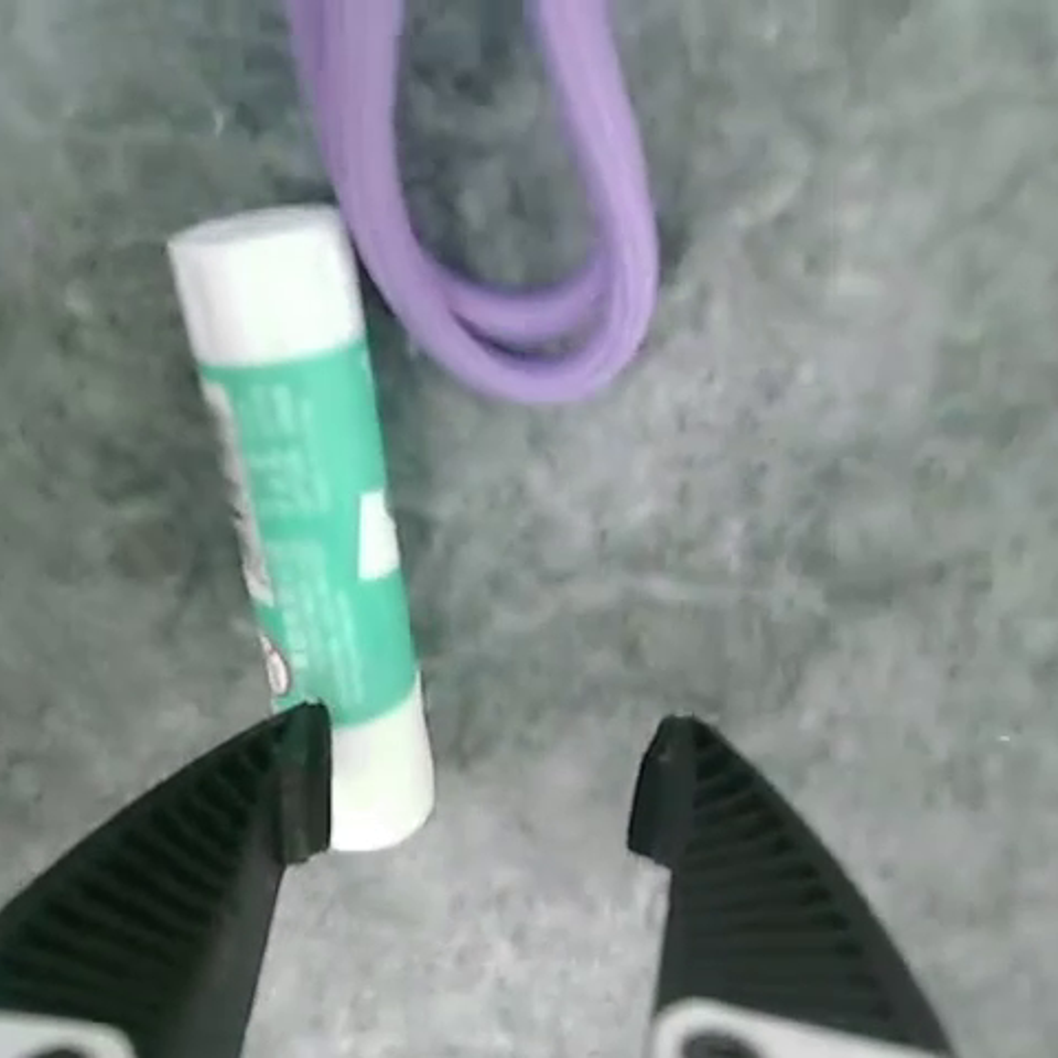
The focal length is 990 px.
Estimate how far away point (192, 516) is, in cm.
13.1
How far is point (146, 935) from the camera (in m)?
0.086
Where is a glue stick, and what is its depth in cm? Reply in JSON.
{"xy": [270, 292], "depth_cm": 9.9}
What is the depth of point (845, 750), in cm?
14.7
